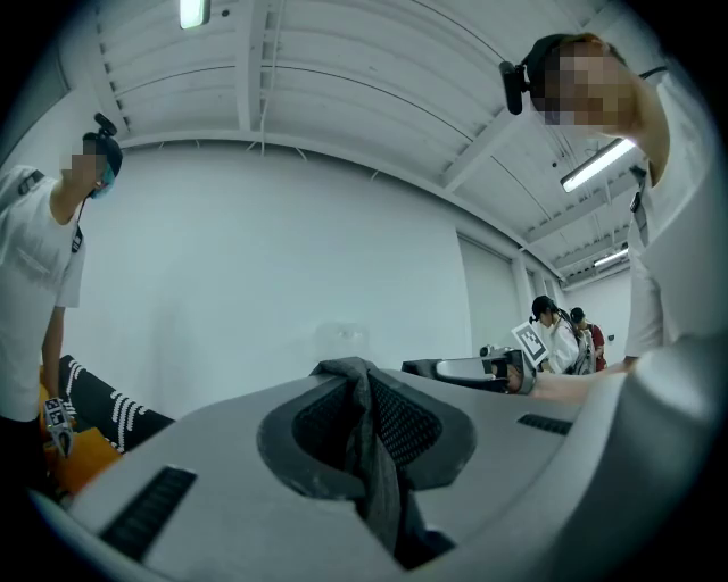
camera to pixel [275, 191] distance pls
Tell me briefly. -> The range from the camera to pixel [275, 191] is 112.4 centimetres.
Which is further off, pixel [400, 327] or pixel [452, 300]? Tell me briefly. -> Checking pixel [400, 327] against pixel [452, 300], the farther from the camera turns out to be pixel [452, 300].
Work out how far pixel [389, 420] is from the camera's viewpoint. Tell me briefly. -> From where the picture was taken, pixel [389, 420] is about 8.1 centimetres away.
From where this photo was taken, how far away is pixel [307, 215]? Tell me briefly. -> Pixel [307, 215] is at a depth of 114.9 centimetres.
